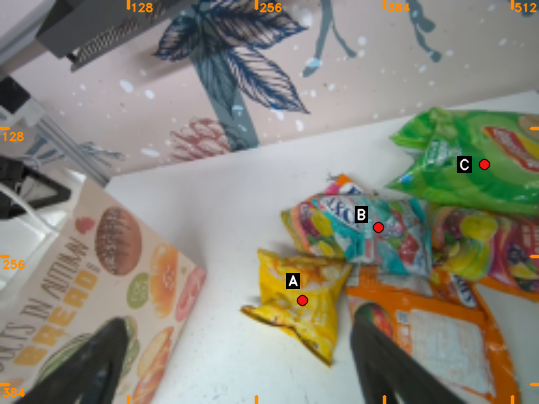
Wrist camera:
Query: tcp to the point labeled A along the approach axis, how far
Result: 5.7 inches
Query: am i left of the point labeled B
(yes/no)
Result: yes
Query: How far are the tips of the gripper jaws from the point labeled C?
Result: 13.9 inches
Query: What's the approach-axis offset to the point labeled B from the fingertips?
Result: 6.3 inches
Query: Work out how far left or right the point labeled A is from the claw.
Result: right by 3.3 inches
